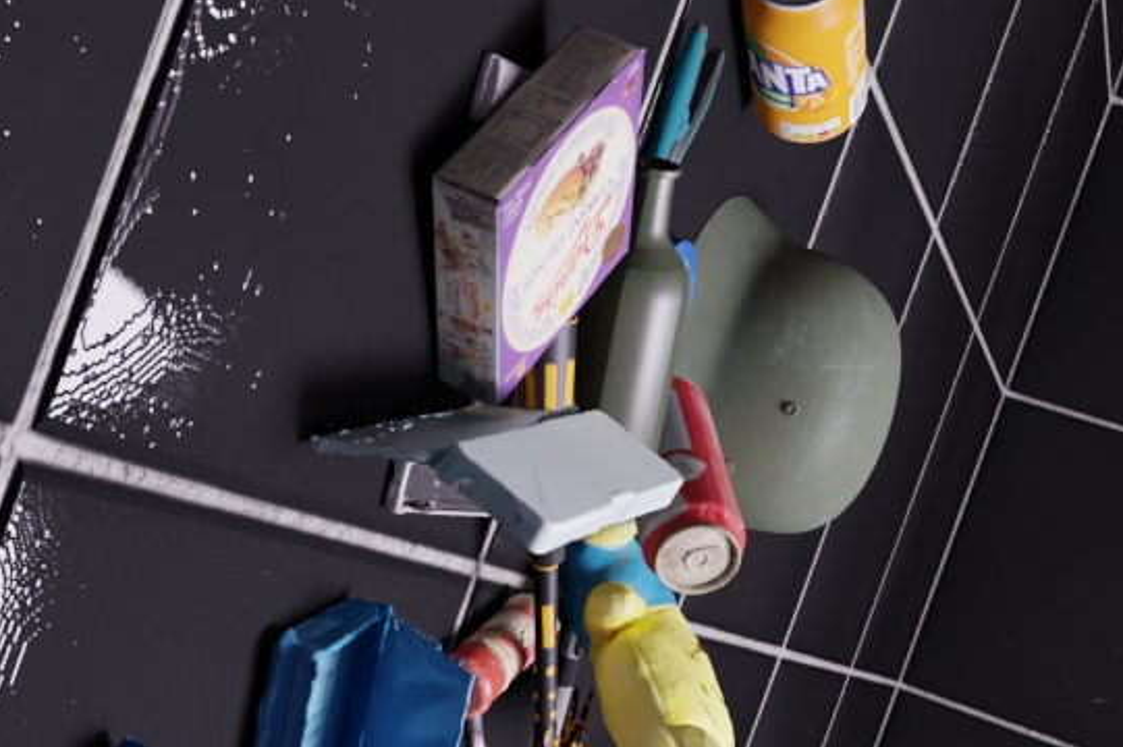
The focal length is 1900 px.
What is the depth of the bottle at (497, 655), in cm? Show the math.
Endpoints: (532, 596), (467, 718)
Actual span ≈ 8.6 cm
Span in pixels = sqrt((532 - 467)^2 + (718 - 596)^2) = 138 px
Distance from the camera = focal length * actual span / span in pixels = 1900 * 8.6 / 138 = 118.4 cm
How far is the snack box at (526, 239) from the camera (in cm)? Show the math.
Endpoints: (646, 65), (436, 338)
Actual span ≈ 18.0 cm
Span in pixels = sqrt((646 - 436)^2 + (338 - 65)^2) = 344 px
Distance from the camera = focal length * actual span / span in pixels = 1900 * 18.0 / 344 = 99.4 cm
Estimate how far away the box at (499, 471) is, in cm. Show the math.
Endpoints: (313, 447), (668, 463)
Actual span ≈ 18.0 cm
Span in pixels = sqrt((668 - 313)^2 + (463 - 447)^2) = 355 px
Distance from the camera = focal length * actual span / span in pixels = 1900 * 18.0 / 355 = 96.3 cm
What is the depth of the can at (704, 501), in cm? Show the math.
Endpoints: (705, 395), (667, 587)
Actual span ≈ 12.9 cm
Span in pixels = sqrt((705 - 667)^2 + (587 - 395)^2) = 196 px
Distance from the camera = focal length * actual span / span in pixels = 1900 * 12.9 / 196 = 125.1 cm
